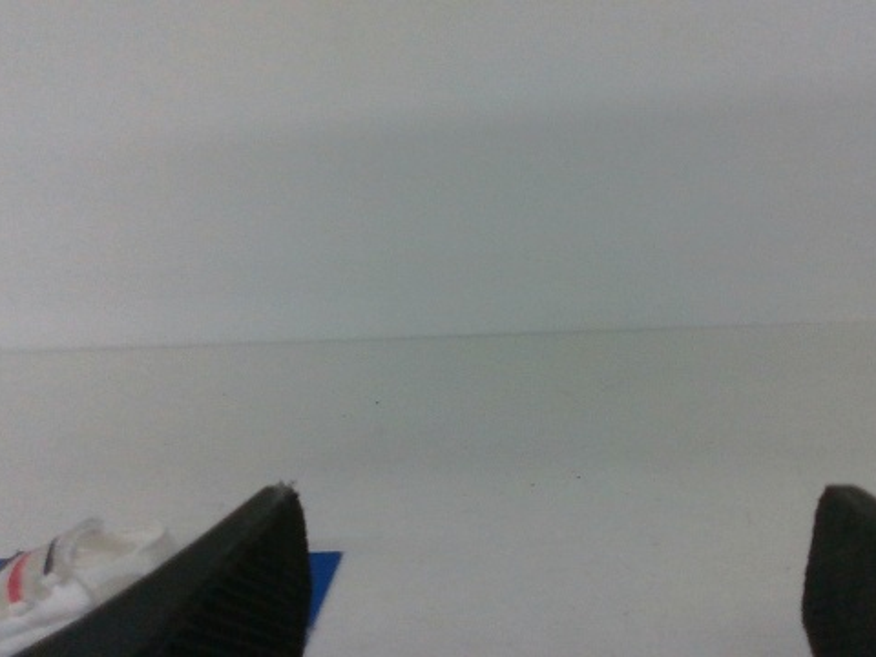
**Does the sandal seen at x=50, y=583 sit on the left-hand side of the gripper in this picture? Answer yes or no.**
yes

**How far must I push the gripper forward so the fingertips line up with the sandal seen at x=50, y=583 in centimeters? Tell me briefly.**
The sandal seen at x=50, y=583 is 20.6 cm ahead.

